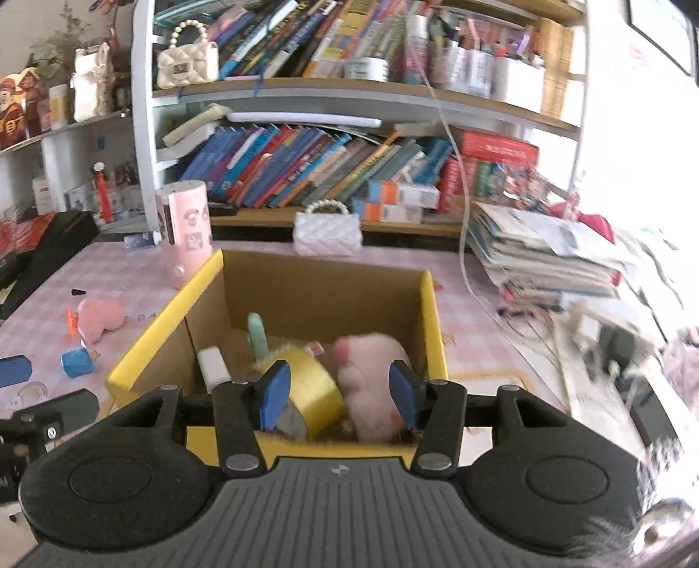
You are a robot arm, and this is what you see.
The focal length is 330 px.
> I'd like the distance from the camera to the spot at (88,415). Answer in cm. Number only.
11.7
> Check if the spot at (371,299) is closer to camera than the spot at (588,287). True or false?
True
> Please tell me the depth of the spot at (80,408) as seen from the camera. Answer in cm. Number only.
11.4
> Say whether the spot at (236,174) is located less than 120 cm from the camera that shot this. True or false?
True
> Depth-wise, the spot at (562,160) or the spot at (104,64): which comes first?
spot at (104,64)
